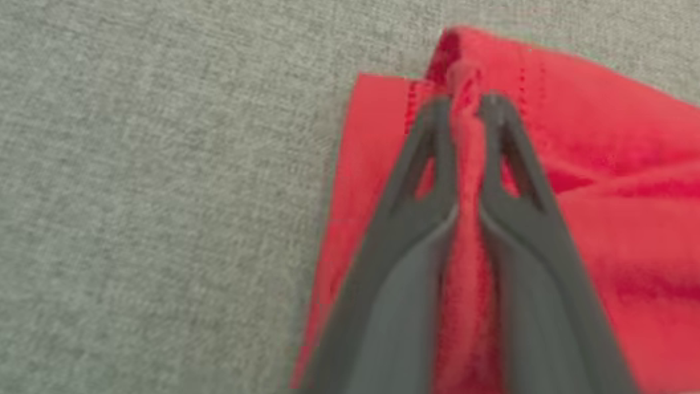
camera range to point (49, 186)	0.119 metres.
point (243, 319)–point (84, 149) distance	0.041 metres.
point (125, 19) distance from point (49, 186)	0.036 metres.
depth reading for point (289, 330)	0.118 metres.
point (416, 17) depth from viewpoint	0.148 metres.
